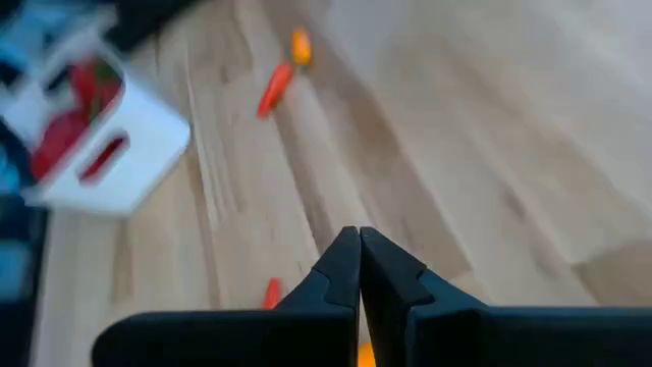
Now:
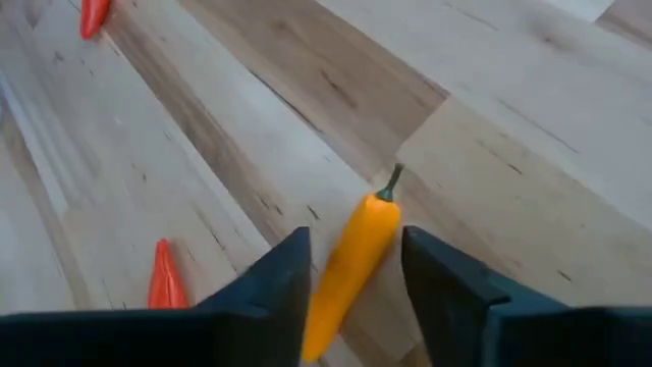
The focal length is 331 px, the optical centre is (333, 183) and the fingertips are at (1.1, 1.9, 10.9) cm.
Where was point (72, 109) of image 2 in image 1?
[237, 162]
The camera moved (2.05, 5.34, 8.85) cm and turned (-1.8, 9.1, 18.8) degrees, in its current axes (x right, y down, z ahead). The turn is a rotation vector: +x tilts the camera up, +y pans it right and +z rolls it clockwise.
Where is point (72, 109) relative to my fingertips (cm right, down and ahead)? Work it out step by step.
Match in image 1: (237, 162)
Lens distortion: small
Corrected for the turn = (237, 162) rotated by (1.8, -9.1, -18.8) degrees = (174, 193)
Shift in x = 174 - 72 = 102 px
Pixels from centre = 174 - 333 = -159 px
Depth = (focal length * move right - pixels from centre * move ahead) / shift = (331 * 2.05 - (-159) * 8.85) / 102 = (678.55 - (-1407.15)) / 102 = 2085.7 / 102 = 20.4 cm
Right of the camera: about -16.3 cm
Down from the camera: about -4.7 cm
From the fingertips = (right, down, depth) - fingertips = (-16.3, -4.7, 20.4) - (1.1, 1.9, 10.9) = (-17.4, -6.6, 9.5) cm
Is that point where the fingertips would close? no
